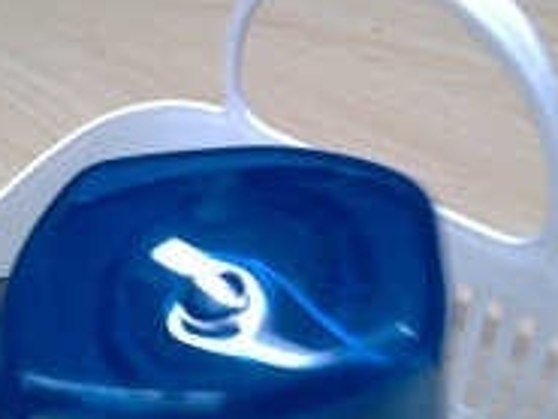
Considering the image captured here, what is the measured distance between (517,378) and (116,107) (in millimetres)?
267

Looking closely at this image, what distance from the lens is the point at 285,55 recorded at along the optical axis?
0.38 meters

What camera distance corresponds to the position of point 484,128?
319 mm

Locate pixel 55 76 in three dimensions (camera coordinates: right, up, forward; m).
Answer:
(-0.134, 0.079, 0.390)

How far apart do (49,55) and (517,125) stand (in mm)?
274

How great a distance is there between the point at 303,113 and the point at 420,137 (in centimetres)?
6.1

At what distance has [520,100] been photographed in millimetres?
329

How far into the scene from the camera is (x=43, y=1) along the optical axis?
0.45m

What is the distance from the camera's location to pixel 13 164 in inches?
13.43

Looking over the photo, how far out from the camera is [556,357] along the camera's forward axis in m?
0.15

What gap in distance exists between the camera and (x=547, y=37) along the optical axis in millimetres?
361

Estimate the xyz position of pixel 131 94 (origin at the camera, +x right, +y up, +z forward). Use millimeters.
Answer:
(-83, 64, 368)

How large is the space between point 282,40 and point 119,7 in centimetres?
12.1

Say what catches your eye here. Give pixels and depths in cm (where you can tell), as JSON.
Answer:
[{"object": "bottle", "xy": [233, 351]}, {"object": "handle", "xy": [484, 4], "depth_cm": 11.9}]

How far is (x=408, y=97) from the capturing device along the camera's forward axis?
1.118ft
